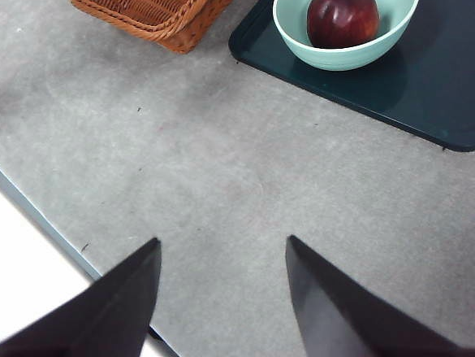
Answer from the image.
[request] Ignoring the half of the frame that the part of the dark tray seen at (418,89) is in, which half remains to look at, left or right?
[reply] Left
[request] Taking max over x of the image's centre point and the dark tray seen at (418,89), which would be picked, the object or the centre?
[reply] The object
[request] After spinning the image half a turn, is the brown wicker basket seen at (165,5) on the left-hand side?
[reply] No
